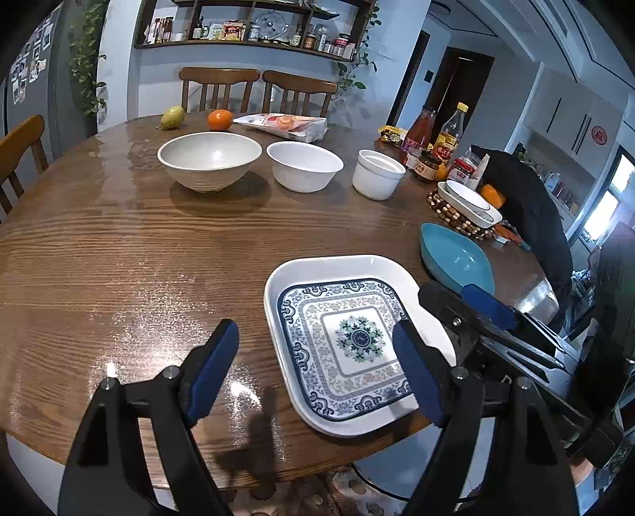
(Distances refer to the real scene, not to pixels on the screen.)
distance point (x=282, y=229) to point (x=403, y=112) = 358.0 centimetres
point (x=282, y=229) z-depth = 27.6 centimetres
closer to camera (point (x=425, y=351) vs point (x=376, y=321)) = Point (x=425, y=351)
